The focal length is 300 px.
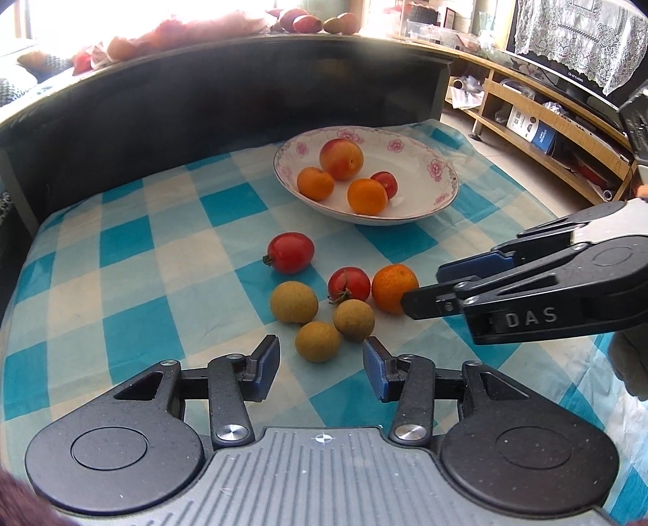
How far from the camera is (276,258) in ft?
0.690

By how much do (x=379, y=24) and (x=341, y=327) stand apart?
2331mm

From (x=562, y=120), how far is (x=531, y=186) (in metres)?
0.308

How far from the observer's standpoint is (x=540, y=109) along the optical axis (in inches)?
31.15

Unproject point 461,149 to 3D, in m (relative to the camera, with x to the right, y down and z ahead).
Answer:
(0.193, -0.175, 0.369)

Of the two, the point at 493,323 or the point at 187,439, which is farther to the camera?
the point at 493,323

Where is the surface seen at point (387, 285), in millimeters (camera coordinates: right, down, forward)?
(42, 7, 195)

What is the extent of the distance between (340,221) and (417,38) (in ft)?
5.655

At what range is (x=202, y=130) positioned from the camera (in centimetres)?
30.6

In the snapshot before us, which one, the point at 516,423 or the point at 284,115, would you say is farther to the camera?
the point at 284,115

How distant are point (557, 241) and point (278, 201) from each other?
24.0 centimetres

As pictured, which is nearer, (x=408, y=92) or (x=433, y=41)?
(x=408, y=92)

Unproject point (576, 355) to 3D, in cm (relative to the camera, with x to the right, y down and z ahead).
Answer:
(21.0, 6.8, 17.9)

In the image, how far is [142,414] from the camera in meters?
0.061

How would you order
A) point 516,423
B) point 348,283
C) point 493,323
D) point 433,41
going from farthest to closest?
point 433,41, point 348,283, point 493,323, point 516,423

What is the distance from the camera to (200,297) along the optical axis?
0.206 m

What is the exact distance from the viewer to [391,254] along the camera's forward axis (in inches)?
9.74

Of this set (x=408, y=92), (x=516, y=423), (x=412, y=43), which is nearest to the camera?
(x=516, y=423)

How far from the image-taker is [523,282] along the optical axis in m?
0.101

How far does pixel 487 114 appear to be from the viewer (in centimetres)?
107.1

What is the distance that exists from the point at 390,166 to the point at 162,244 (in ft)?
0.831

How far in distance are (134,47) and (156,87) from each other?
59mm

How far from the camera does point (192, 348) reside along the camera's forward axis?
178 mm
